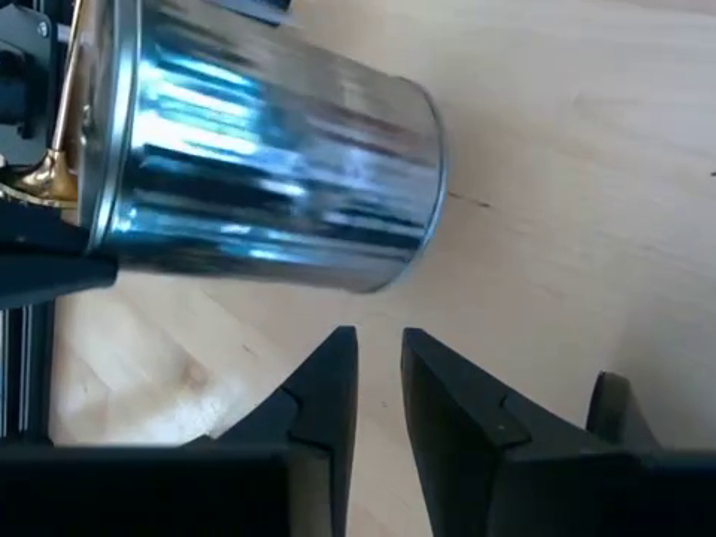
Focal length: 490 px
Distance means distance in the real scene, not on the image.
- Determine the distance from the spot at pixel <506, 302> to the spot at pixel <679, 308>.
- About 2.2 inches.
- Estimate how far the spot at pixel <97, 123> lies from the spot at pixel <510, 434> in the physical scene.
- About 4.0 inches.
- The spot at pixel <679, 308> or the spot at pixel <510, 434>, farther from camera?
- The spot at pixel <679, 308>.
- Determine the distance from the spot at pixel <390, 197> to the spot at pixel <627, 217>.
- About 3.1 inches.
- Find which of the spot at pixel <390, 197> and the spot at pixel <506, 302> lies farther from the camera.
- The spot at pixel <506, 302>.
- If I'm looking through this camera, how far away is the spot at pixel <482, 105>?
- About 7.2 inches.
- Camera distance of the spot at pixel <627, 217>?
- About 6.3 inches.
